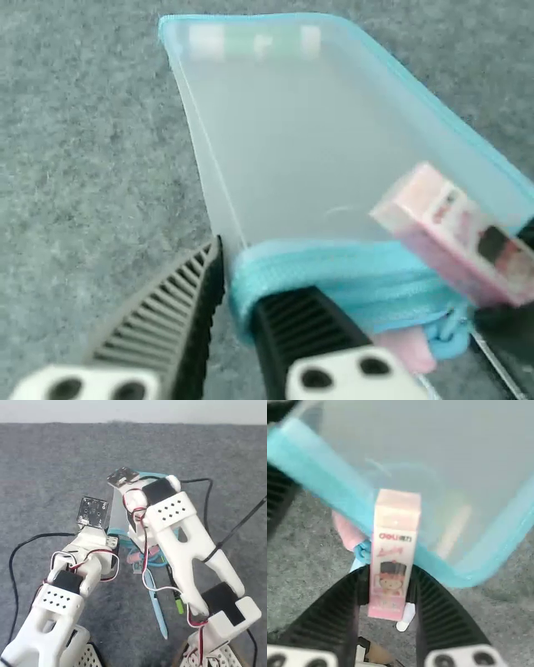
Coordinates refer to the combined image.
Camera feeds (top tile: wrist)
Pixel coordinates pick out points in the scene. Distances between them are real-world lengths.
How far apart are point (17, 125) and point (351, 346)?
19.7 cm

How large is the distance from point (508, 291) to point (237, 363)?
107 millimetres

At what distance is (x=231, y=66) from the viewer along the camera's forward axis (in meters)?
0.227

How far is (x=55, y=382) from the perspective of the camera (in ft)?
0.231

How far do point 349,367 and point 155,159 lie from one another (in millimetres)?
148

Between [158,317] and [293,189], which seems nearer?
[158,317]

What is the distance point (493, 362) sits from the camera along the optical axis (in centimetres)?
17.5

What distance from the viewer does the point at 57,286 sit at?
0.167 m

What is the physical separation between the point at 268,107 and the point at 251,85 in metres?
0.020

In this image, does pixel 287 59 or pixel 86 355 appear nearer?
pixel 86 355

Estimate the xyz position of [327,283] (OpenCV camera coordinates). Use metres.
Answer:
(0.018, 0.023, 0.104)

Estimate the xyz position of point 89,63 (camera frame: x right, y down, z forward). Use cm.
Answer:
(-9.7, -7.7, 21.6)

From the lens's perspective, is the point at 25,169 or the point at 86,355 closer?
the point at 86,355

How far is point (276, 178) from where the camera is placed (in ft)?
0.598

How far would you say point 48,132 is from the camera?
0.195m

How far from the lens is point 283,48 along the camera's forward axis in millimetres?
238

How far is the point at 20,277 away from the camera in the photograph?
16.7 centimetres
